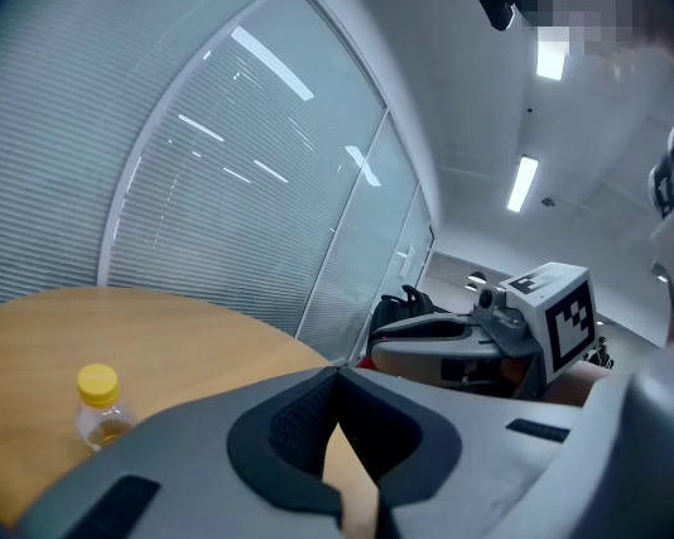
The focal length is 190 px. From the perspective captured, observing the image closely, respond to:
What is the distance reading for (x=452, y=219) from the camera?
3.721 metres

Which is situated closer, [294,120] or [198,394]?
[198,394]

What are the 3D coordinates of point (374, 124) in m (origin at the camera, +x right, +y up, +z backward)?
(0.276, 1.093, -1.224)

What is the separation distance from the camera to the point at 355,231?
1.474 m

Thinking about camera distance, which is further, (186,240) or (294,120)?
(294,120)

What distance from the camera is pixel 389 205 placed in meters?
1.761

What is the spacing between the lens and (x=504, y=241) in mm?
3162

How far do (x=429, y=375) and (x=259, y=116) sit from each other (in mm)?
1004

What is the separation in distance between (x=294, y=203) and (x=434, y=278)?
4.706m

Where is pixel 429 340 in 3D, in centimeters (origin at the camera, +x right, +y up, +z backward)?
(7.5, -5.7, -14.0)

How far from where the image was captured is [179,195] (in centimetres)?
56.4

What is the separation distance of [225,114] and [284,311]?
1.076 meters

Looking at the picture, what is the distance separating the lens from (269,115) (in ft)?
2.280

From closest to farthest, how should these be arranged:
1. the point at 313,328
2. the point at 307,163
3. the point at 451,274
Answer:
the point at 307,163
the point at 313,328
the point at 451,274

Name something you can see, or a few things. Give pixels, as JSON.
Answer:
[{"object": "bottle", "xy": [99, 404]}]

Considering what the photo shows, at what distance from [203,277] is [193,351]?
42.8 centimetres

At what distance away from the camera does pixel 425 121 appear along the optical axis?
185.0 cm

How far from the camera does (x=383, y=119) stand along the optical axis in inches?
49.67
